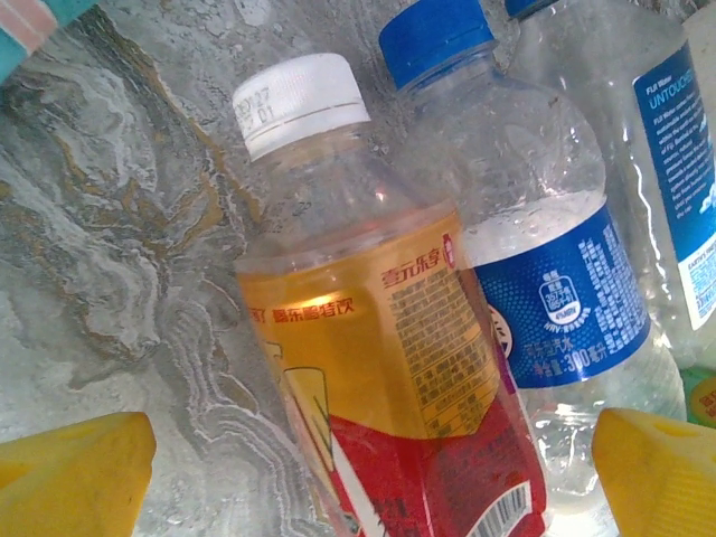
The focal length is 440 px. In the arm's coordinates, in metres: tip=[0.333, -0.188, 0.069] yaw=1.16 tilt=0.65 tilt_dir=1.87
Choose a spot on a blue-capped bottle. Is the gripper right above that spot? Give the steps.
Blue-capped bottle: at (543, 269)
Going straight down, the gripper lands at: (369, 434)
Gap right in the picture ≈ 0.051 m
Gap up in the picture ≈ 0.034 m
Picture right, in the arm's axes = (cos(yaw), sin(yaw)) = (cos(1.16), sin(1.16)) = (0.399, 0.917)
Picture up, in the arm's axes = (-sin(yaw), cos(yaw)) = (-0.917, 0.399)
Move = gap right · picture right + gap up · picture up = 0.051 · (0.399, 0.917) + 0.034 · (-0.917, 0.399) = (-0.011, 0.060) m
Target = tip + move = (0.333, -0.188) + (-0.011, 0.060) = (0.322, -0.128) m
Length of the move = √((-0.011)² + 0.060²) = 0.061 m
Lined up (within 0.02 m)? 0.061 ≥ 0.02, so no
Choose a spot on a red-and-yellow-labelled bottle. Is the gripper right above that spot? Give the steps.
Red-and-yellow-labelled bottle: at (380, 336)
Going straight down, the gripper lands at: (369, 434)
Gap right in the picture ≈ -0.001 m
Gap up in the picture ≈ 0.022 m
Picture right, in the arm's axes = (cos(yaw), sin(yaw)) = (cos(1.16), sin(1.16)) = (0.399, 0.917)
Picture up, in the arm's axes = (-sin(yaw), cos(yaw)) = (-0.917, 0.399)
Move = gap right · picture right + gap up · picture up = -0.001 · (0.399, 0.917) + 0.022 · (-0.917, 0.399) = (-0.021, 0.008) m
Target = tip + move = (0.333, -0.188) + (-0.021, 0.008) = (0.312, -0.180) m
Length of the move = √((-0.021)² + 0.008²) = 0.022 m
Lined up (within 0.02 m)? 0.022 ≥ 0.02, so no
